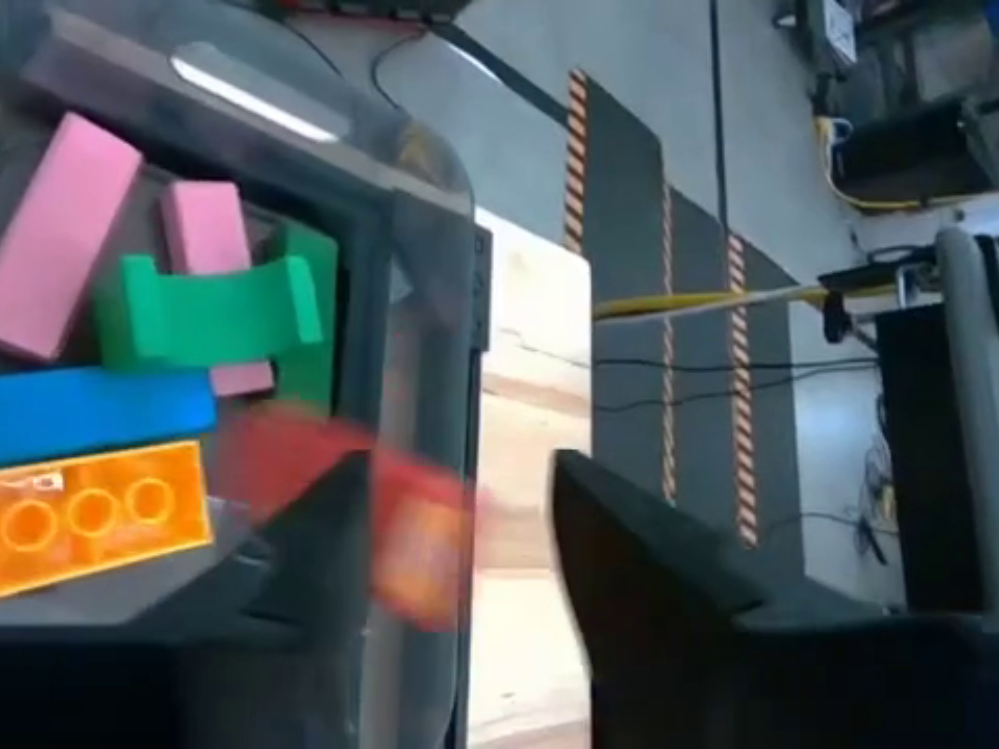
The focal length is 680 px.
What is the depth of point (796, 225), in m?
3.00
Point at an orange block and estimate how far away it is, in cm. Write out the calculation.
Location: (63, 519)
Opposite edges: (70, 460), (88, 572)
Apparent size = √((88 - 70)² + (572 - 460)²) = 113 px
True size ≈ 3.2 cm
Distance = focal length × true size / apparent size = 680 × 3.2 / 113 = 19.3 cm
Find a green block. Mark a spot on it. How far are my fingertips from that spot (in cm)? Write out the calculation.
Where the fingertips would meet: pixel (480, 484), depth ≈ 10.9 cm
Green block: pixel (177, 321), depth ≈ 21.4 cm
Forward = object depth - fingertip depth = 21.4 - 10.9 = 10.5 cm
Right of the fingertips ≈ -8.5 cm
Down from the fingertips ≈ -3.4 cm
Distance = √(forward² + right² + down²) = √(10.5² + (-8.5)² + (-3.4)²) = 13.9 cm
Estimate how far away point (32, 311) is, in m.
0.19
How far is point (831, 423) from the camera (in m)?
3.00
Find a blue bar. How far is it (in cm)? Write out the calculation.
Location: (48, 415)
Opposite edges: (71, 370), (80, 454)
Apparent size = √((80 - 71)² + (454 - 370)²) = 84 px
True size ≈ 2.5 cm
Distance = focal length × true size / apparent size = 680 × 2.5 / 84 = 20.2 cm
